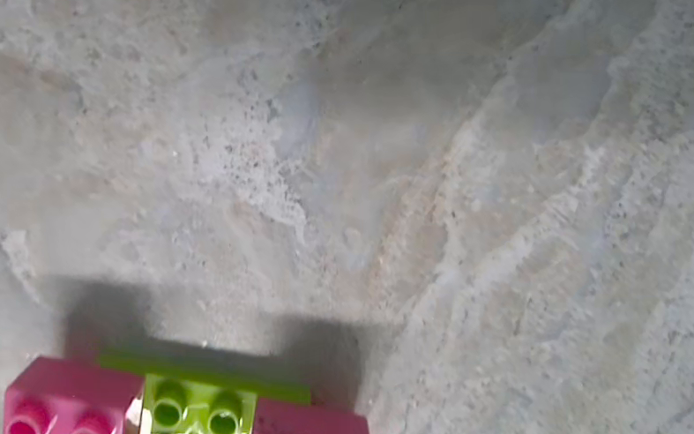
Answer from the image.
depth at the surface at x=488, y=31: 6.5 in.
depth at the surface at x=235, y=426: 6.5 in.
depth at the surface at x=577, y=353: 7.3 in.
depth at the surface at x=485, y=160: 6.8 in.
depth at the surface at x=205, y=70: 6.2 in.
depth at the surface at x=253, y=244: 6.7 in.
